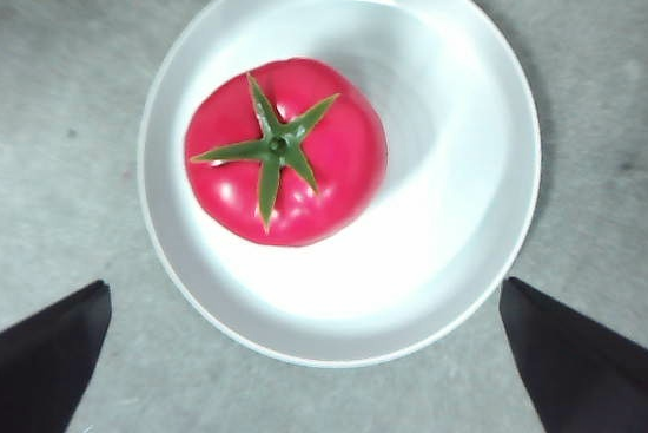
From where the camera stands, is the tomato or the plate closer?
The tomato.
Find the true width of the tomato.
Approx. 74 millimeters.
